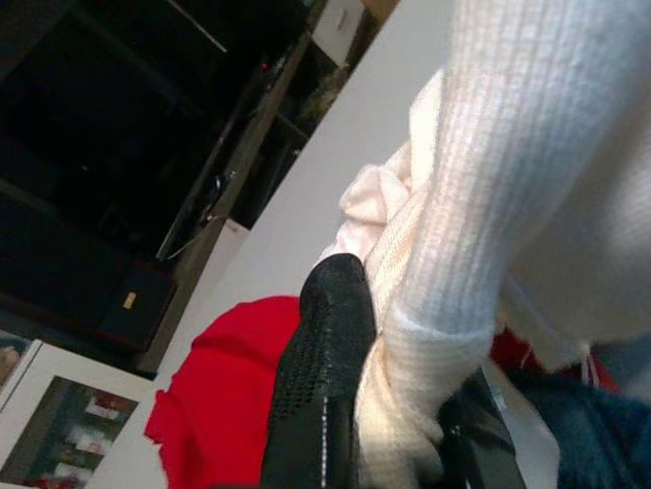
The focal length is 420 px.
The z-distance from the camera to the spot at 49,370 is 1006 mm.
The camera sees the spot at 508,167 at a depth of 52 mm.
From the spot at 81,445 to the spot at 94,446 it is 28 mm.
